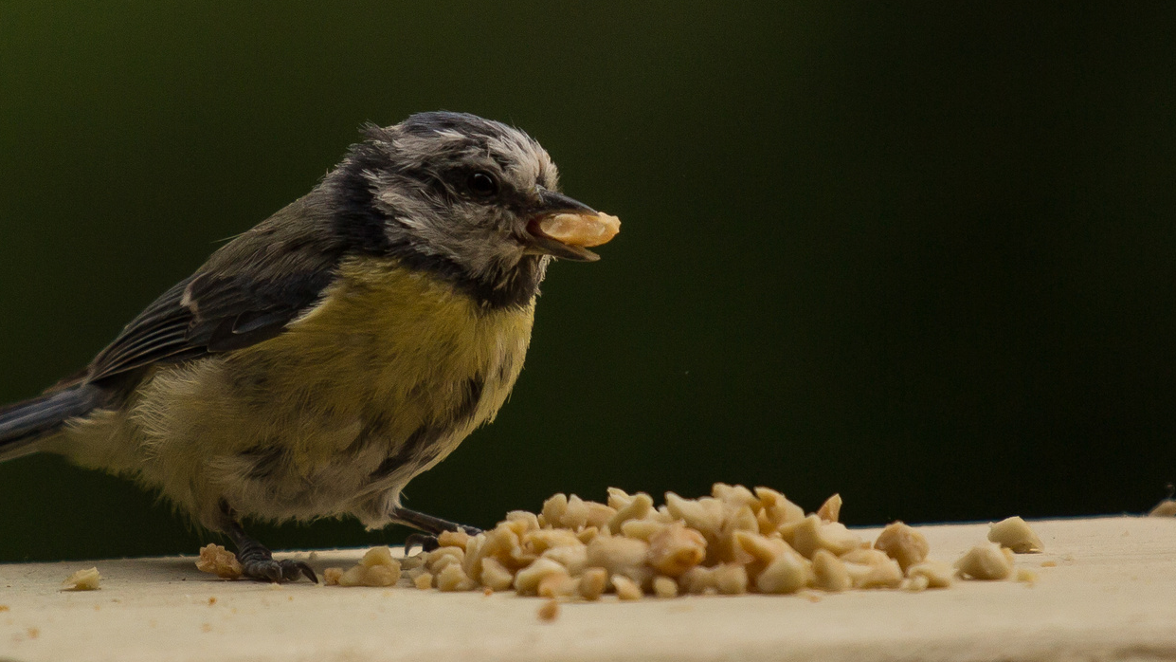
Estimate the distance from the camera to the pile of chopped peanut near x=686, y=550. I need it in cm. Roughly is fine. 32 cm.
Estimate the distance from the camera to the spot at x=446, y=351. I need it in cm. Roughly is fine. 38 cm.
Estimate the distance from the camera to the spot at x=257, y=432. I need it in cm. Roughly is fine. 38 cm.
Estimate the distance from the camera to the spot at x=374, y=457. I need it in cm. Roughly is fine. 38 cm.
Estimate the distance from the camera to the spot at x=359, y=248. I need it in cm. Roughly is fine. 39 cm.
